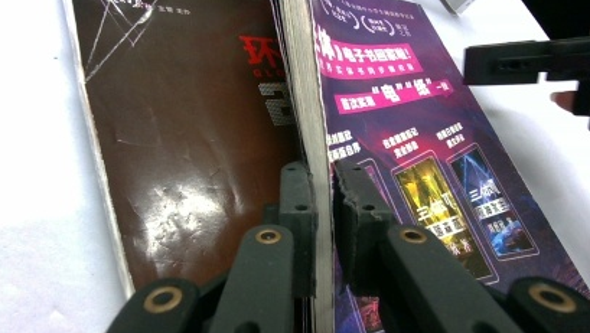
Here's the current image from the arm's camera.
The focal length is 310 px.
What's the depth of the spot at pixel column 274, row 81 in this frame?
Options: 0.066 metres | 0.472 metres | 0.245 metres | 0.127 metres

0.127 metres

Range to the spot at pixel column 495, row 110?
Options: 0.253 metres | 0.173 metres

0.253 metres

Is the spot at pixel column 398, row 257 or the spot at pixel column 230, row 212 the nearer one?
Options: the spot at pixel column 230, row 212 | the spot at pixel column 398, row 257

the spot at pixel column 398, row 257

